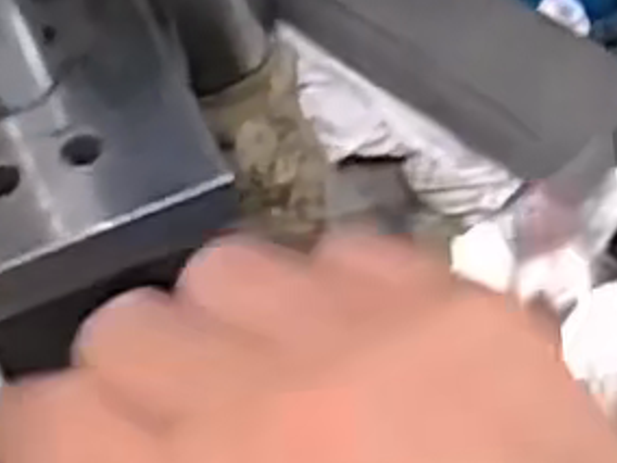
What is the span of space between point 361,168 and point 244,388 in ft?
1.038

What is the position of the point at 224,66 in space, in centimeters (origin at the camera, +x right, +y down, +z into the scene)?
(-3.2, -6.3, 53.7)

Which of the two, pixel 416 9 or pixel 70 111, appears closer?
pixel 70 111

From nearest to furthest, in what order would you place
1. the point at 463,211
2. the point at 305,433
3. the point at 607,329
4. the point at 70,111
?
the point at 305,433, the point at 607,329, the point at 70,111, the point at 463,211

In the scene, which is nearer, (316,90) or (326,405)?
(326,405)

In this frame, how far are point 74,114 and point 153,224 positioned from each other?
0.055 metres

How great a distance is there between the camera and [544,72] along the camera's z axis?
495 millimetres

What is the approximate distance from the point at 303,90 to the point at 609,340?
0.275 m

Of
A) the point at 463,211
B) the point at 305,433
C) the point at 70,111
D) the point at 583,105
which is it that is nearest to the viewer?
the point at 305,433

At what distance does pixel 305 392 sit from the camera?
0.748 ft

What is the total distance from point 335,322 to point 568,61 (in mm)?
284

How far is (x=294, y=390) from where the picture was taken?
0.751 feet

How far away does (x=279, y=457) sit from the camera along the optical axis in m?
0.222

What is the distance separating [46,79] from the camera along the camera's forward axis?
427 mm

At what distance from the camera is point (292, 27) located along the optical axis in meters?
0.551

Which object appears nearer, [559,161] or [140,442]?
[140,442]

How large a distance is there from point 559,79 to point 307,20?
109mm

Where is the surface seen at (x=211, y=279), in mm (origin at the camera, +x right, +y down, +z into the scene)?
(-18, 9, 271)

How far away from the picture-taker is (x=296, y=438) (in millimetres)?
223

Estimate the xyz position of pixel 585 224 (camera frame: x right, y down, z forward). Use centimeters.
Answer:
(9.8, -0.2, 49.0)

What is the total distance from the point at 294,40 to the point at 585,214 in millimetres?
141

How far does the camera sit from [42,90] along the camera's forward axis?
16.85 inches

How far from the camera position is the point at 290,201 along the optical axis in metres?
0.492
